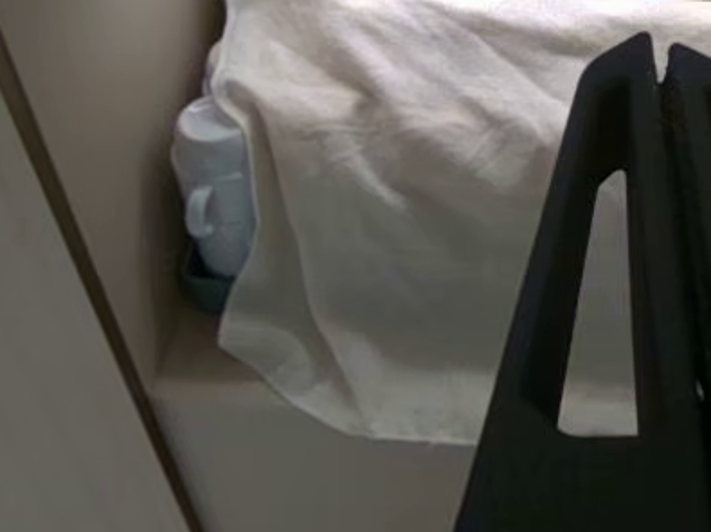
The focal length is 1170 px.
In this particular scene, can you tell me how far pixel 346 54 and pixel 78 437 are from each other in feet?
1.19

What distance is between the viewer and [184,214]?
0.88 meters

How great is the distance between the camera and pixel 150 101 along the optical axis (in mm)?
871

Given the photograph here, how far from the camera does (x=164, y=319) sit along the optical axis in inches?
37.09

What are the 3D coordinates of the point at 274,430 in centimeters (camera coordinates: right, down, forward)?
(-5.7, 12.4, 94.9)

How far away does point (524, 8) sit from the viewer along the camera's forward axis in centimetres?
85.4

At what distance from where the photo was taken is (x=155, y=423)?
0.96 metres

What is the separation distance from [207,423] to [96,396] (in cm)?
8.9

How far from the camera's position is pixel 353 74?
0.87 metres

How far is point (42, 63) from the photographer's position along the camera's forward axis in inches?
28.44

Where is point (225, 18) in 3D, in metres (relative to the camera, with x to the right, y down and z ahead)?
(-0.102, -0.204, 0.972)

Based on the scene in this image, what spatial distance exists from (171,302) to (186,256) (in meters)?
0.04

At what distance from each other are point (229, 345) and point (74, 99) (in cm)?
24.2

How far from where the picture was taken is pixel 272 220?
2.909 ft

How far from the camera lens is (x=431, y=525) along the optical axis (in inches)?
39.95

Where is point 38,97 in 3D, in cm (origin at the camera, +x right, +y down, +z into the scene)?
(-18.2, -10.2, 72.5)
